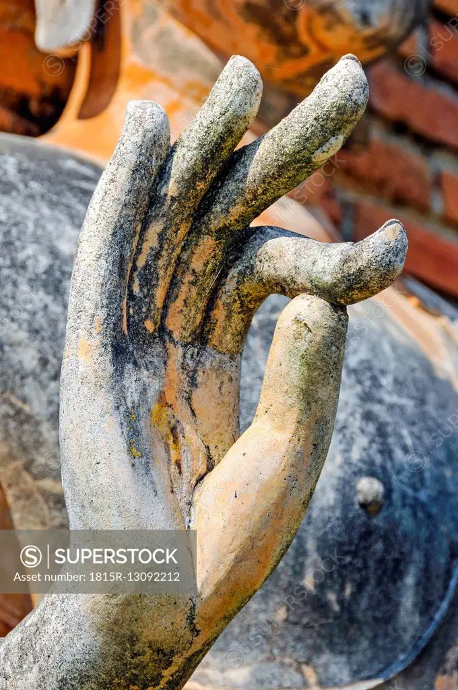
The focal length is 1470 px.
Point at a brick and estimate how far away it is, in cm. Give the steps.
Pixel: (390, 172)
Edges: (341, 151), (430, 190)
Size in pixels = √((430 − 341)² + (190 − 151)²) = 97 px
Real size ≈ 20.0 cm
Depth = focal length × real size / size in pixels = 1470 × 20.0 / 97 = 303.1 cm
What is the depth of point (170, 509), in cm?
154.9
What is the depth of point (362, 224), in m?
2.874
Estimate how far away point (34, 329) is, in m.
1.961
